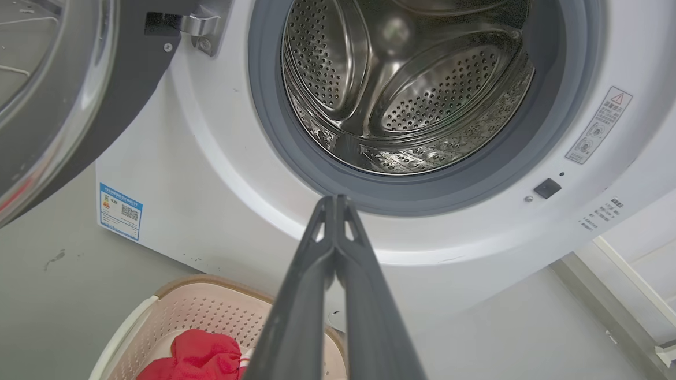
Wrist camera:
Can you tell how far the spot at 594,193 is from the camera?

31.4 centimeters

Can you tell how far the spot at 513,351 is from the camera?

85.6 centimeters

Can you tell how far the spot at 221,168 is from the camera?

37.6 centimeters

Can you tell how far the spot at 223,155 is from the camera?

37.8 centimeters

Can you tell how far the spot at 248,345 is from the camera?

48.0 centimeters

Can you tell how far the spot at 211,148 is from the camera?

36.3 centimeters

